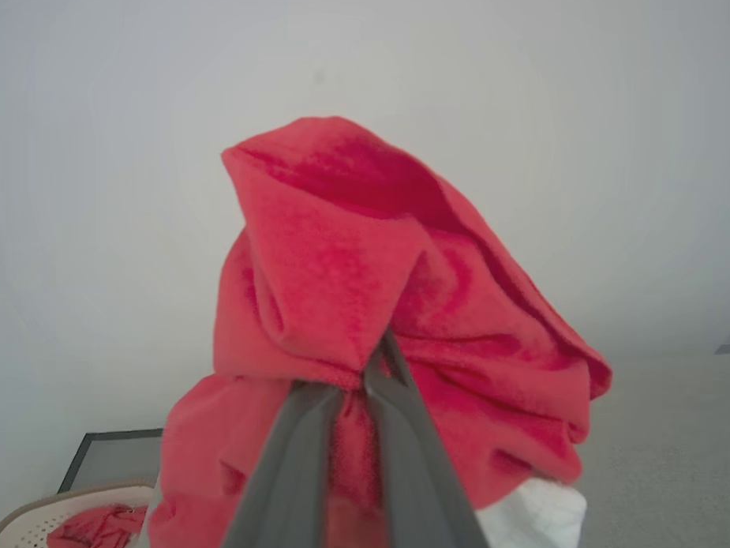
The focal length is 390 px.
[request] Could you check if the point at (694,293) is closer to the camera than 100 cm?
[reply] Yes.
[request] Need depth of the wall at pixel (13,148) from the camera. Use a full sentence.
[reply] Along the camera's viewing axis, the wall at pixel (13,148) is 42.2 cm out.
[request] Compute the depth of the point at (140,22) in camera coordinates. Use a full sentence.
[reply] The z-distance from the camera to the point at (140,22) is 34.6 cm.
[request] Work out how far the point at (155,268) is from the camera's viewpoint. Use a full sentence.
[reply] The point at (155,268) lies at roughly 53.4 cm from the camera.
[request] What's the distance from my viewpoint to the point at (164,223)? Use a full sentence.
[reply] In this image, the depth of the point at (164,223) is roughly 48.8 cm.
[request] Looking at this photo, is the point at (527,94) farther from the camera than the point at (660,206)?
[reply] No.
